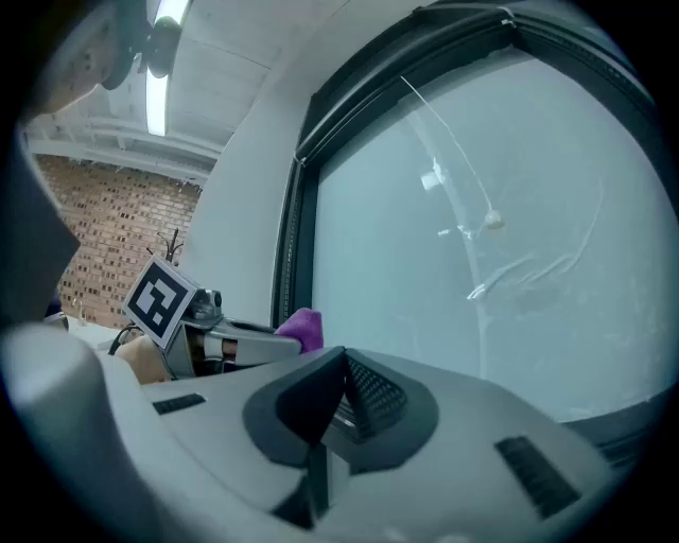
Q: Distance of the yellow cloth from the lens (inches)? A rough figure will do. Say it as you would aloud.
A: Not in this picture
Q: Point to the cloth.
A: (301, 327)
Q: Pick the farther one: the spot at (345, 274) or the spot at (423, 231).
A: The spot at (345, 274)
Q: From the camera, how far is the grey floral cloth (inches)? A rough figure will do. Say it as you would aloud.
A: No grey floral cloth visible
